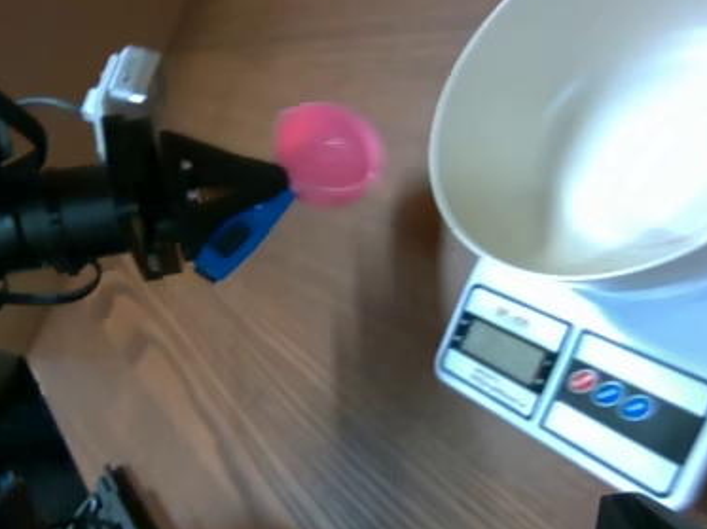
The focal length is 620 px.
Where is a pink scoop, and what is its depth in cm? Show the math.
Pixel: (326, 143)
Opposite edges: (275, 154), (383, 154)
Size in pixels = 383 − 275 = 108 px
True size ≈ 7.2 cm
Depth = focal length × true size / size in pixels = 620 × 7.2 / 108 = 41.3 cm
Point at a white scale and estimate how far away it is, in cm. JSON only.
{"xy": [622, 372], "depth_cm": 28.9}
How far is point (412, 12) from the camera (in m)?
0.516
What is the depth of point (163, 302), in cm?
67.7
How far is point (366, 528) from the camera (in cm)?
39.5
